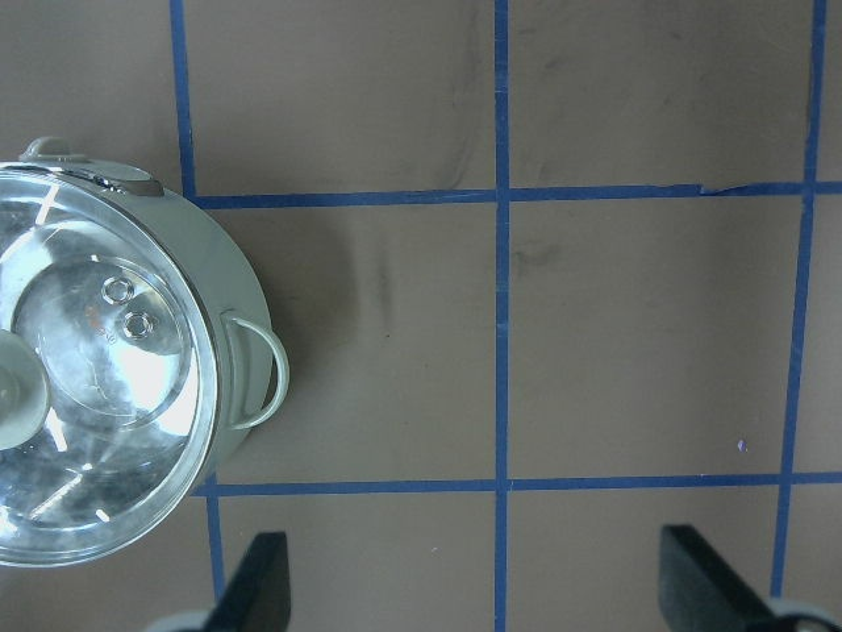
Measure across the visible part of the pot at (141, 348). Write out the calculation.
True span ≈ 22.3 cm
Edge pixels: (144, 173), (144, 533)
Span in the image = 533 − 173 = 360 px
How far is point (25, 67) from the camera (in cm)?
45.9
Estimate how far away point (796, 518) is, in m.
0.514
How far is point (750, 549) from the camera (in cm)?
51.9
